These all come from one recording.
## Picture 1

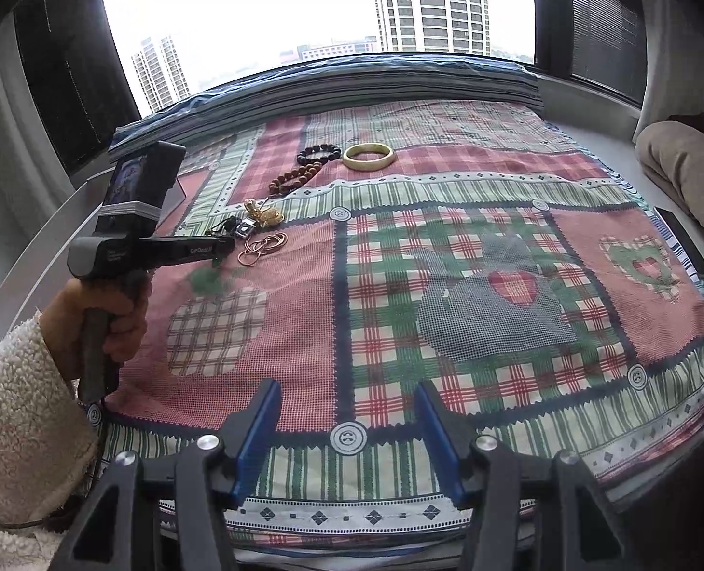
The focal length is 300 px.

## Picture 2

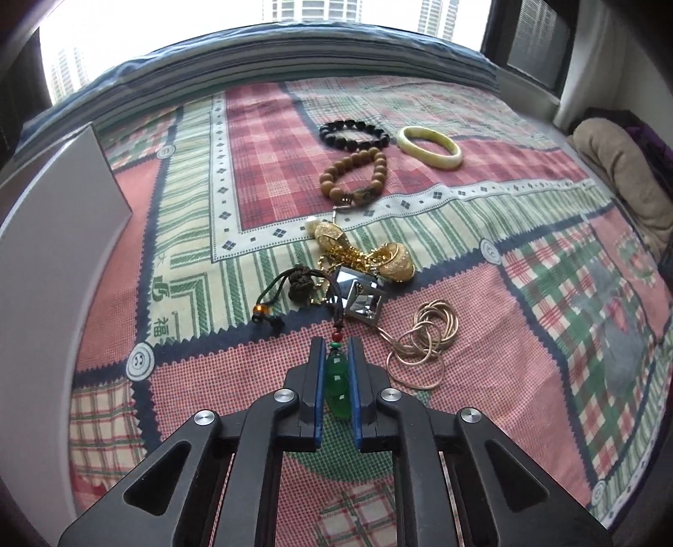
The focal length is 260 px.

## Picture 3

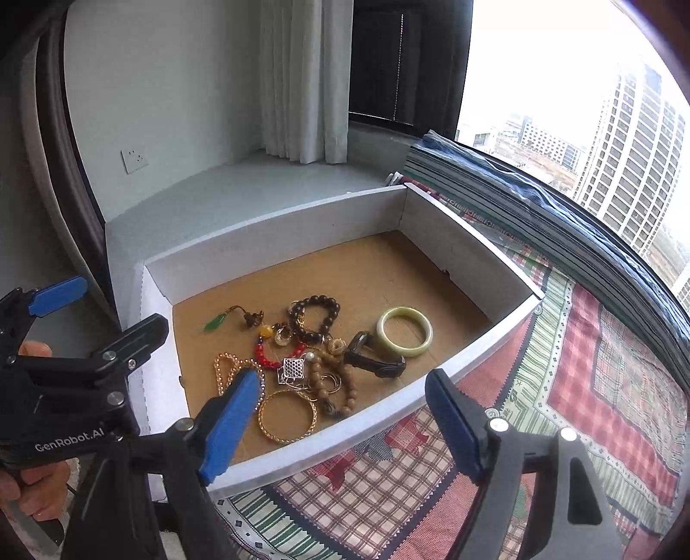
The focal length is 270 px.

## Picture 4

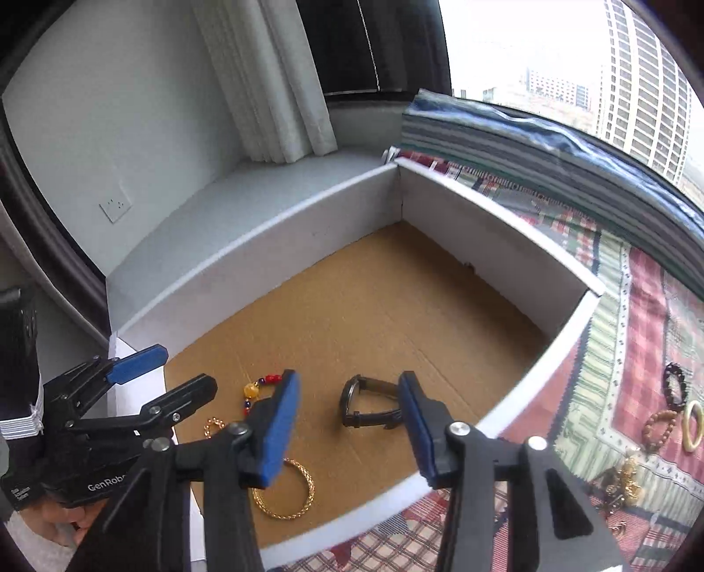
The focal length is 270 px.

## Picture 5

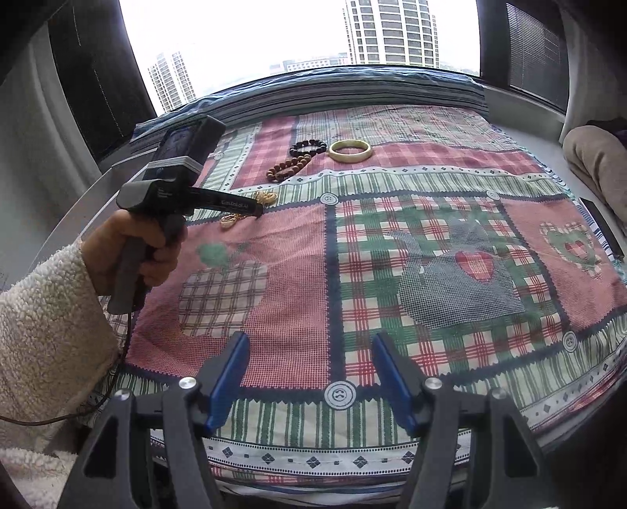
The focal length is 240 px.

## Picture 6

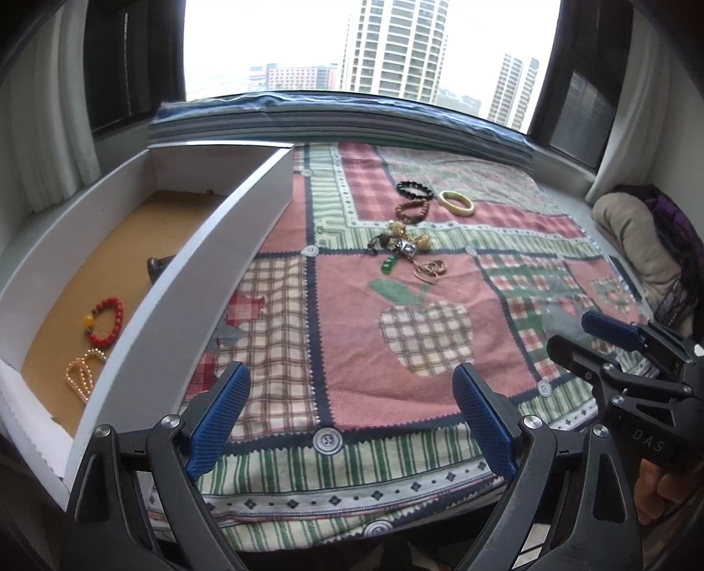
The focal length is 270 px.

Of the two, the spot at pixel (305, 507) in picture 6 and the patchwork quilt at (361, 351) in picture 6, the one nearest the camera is the spot at pixel (305, 507) in picture 6.
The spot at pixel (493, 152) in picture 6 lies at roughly 27.0 inches from the camera.
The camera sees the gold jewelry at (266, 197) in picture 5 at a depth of 12.8 inches.
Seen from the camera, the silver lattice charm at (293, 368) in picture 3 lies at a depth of 12.0 inches.
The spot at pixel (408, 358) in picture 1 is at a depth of 8.0 inches.
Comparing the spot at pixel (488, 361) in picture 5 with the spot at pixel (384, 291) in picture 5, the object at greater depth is the spot at pixel (384, 291) in picture 5.
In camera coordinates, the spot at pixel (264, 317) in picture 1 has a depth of 9.5 inches.
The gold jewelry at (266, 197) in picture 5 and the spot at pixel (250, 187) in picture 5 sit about 2.5 inches from each other.
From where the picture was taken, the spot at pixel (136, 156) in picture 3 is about 22.1 inches away.
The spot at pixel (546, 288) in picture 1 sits 8.8 inches from the camera.
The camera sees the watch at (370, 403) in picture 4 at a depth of 10.1 inches.
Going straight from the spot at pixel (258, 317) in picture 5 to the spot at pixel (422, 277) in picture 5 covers 6.2 inches.
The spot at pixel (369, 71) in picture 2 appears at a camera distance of 15.2 inches.
